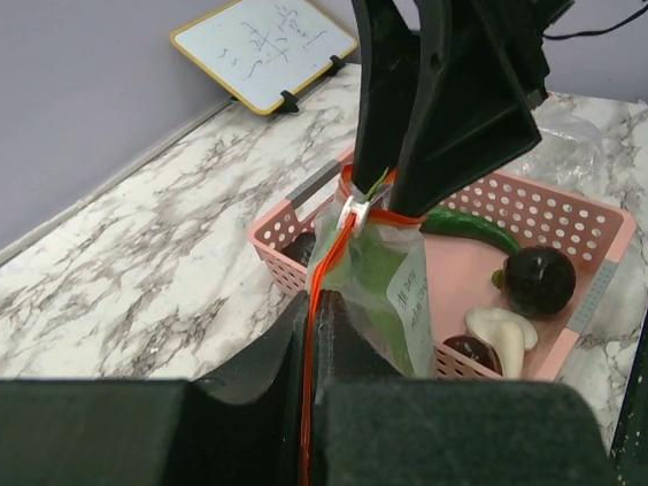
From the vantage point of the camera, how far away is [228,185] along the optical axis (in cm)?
65.2

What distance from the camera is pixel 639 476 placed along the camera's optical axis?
12.20 inches

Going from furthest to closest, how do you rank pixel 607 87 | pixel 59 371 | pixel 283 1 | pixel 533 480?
pixel 283 1 → pixel 607 87 → pixel 59 371 → pixel 533 480

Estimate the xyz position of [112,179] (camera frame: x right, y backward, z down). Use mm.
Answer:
(-335, -720, -100)

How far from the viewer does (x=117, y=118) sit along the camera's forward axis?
0.722 metres

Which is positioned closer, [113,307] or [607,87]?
[113,307]

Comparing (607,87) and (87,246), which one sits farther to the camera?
(607,87)

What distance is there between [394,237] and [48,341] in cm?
45.8

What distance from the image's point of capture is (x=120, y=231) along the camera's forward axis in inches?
24.38

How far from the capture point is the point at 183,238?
585 millimetres

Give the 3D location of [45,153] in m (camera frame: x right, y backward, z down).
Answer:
(-0.398, -0.652, -0.128)

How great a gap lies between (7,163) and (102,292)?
24.9 cm

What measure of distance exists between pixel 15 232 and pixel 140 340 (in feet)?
1.072

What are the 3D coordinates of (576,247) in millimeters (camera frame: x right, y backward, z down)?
(243, -424, 4)

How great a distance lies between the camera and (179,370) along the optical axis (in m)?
0.442

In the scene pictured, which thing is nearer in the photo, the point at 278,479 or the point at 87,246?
the point at 278,479

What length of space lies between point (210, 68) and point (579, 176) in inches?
22.66

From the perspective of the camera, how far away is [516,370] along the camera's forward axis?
0.349 metres

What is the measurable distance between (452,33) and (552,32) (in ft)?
2.038

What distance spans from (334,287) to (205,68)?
0.677m

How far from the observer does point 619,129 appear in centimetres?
59.2

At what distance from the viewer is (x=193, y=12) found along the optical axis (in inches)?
30.35

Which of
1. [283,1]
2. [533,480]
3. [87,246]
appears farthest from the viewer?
[283,1]
